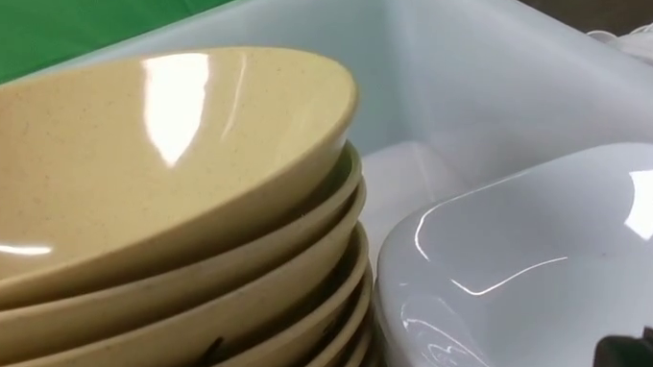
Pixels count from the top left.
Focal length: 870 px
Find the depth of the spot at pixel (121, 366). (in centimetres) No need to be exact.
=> About 22 centimetres from the camera.
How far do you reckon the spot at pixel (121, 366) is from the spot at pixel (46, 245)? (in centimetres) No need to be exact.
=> I'd say 17 centimetres.
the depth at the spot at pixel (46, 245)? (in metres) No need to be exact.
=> The depth is 0.37 metres.
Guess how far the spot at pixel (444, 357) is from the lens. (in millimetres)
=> 255 millimetres.
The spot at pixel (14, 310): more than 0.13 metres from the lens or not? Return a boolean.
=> True
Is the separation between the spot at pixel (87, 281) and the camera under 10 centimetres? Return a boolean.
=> False
